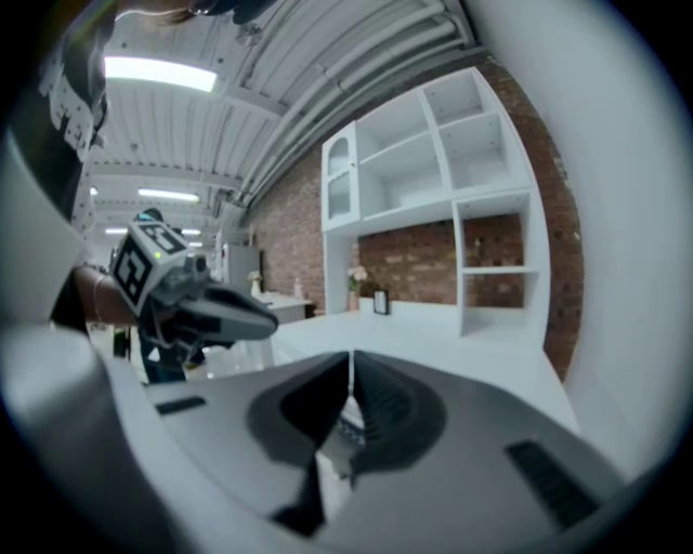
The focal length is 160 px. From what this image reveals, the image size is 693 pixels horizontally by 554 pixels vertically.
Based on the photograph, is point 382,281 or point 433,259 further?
point 382,281

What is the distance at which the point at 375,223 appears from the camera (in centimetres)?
80.6

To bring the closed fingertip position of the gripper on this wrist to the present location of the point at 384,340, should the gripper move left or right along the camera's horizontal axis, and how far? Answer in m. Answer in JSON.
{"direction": "right", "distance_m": 0.126}

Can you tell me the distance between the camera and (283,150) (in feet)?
5.176

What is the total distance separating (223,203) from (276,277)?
234.2cm

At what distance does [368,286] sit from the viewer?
1.109 meters

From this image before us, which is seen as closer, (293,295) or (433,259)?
(433,259)

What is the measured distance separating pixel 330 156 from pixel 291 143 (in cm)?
108.7

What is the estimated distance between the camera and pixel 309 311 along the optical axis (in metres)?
1.580

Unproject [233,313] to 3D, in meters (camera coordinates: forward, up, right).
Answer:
(0.129, -0.039, -0.112)

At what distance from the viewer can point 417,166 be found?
2.452 ft

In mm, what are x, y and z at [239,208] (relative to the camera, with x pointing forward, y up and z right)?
(2980, 1390, -2467)

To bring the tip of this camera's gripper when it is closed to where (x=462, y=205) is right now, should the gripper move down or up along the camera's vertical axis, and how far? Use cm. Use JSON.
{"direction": "up", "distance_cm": 29.0}

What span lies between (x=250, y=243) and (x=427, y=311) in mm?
3311

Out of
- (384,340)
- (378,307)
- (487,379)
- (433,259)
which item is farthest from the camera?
(378,307)

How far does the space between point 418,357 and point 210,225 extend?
5.441 metres

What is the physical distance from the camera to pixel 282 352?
0.620 metres

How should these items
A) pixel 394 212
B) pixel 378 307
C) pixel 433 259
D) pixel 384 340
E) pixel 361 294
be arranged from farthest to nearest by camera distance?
pixel 361 294, pixel 378 307, pixel 433 259, pixel 394 212, pixel 384 340

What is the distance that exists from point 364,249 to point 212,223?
4.715 m

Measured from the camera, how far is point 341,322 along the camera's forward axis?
2.658 feet

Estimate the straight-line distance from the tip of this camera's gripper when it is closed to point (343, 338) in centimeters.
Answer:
55.5

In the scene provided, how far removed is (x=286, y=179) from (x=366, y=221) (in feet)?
6.125

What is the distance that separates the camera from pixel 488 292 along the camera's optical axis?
635mm

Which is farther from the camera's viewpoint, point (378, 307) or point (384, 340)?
point (378, 307)

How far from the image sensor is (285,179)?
199.0 cm

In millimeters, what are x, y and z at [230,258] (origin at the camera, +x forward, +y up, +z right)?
(2167, 215, -1915)

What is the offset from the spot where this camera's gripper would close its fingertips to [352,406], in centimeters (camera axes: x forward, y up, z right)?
(23.3, -28.7, 0.6)
